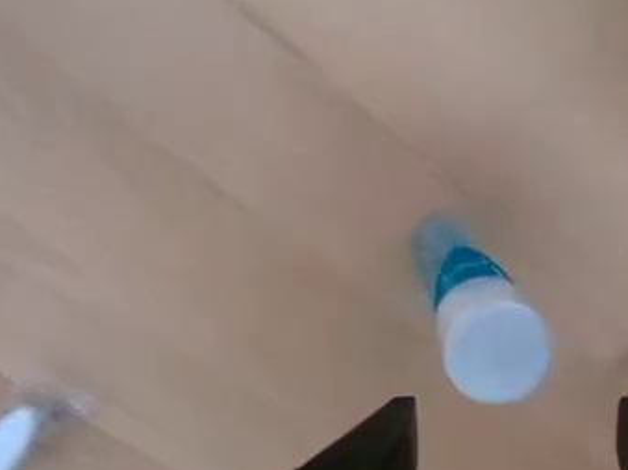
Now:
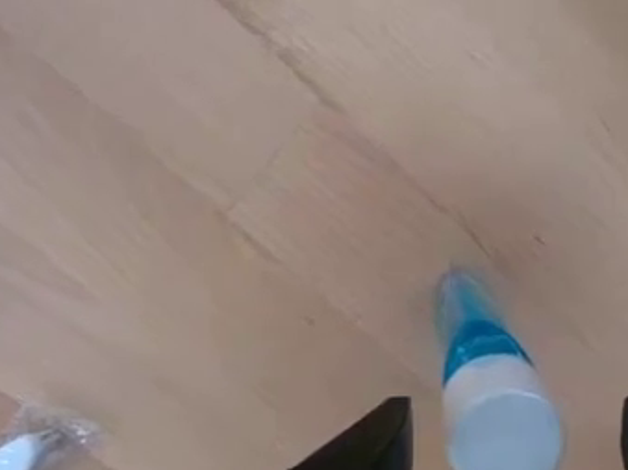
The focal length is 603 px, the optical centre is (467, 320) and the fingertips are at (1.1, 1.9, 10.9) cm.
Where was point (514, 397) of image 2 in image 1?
[502, 309]
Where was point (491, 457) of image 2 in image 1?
[484, 366]
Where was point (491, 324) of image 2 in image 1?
[473, 251]
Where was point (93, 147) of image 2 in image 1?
[72, 122]
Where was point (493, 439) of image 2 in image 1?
[485, 350]
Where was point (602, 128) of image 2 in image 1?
[564, 67]
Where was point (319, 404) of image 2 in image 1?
[313, 358]
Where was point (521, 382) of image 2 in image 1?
[506, 296]
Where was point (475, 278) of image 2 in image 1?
[453, 222]
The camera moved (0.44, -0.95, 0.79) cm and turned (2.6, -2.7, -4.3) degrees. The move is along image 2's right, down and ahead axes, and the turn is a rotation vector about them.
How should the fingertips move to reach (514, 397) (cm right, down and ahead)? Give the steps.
In image 1: (502, 309)
Lens distortion: small
Corrected for the turn = (502, 309) rotated by (-2.6, 2.7, 4.3) degrees = (530, 340)
Parallax in y = 340 - 397 = -57 px
Pixels from centre = 340 - 320 = 20 px
Depth = (focal length * move down - pixels from centre * move ahead) / parallax = (603 * (-0.95) - 20 * 0.79) / (-57) = (-572.85 - 15.8) / (-57) = -588.65 / (-57) = 10.3 cm
Right of the camera = (x - centre x) * depth / focal length = (514 - 467) * 10.3 / 603 = 0.8 cm
Down from the camera = (y - centre y) * depth / focal length = (397 - 320) * 10.3 / 603 = 1.3 cm
Offset = (right, down, depth) - fingertips = (0.8, 1.3, 10.3) - (1.1, 1.9, 10.9) = (-0.3, -0.6, -0.6) cm
Would closing now pinch that exact spot? yes
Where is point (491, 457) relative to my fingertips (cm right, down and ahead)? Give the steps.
In image 1: (484, 366)
Lens distortion: small
Corrected for the turn = (484, 366) rotated by (-2.6, 2.7, 4.3) degrees = (508, 396)
Parallax in y = 396 - 457 = -61 px
Pixels from centre = 396 - 320 = 76 px
Depth = (focal length * move down - pixels from centre * move ahead) / parallax = (603 * (-0.95) - 76 * 0.79) / (-61) = (-572.85 - 60.04) / (-61) = -632.89 / (-61) = 10.4 cm
Right of the camera = (x - centre x) * depth / focal length = (491 - 467) * 10.4 / 603 = 0.4 cm
Down from the camera = (y - centre y) * depth / focal length = (457 - 320) * 10.4 / 603 = 2.4 cm
Offset = (right, down, depth) - fingertips = (0.4, 2.4, 10.4) - (1.1, 1.9, 10.9) = (-0.7, 0.5, -0.5) cm
Would closing now pinch that exact spot? yes
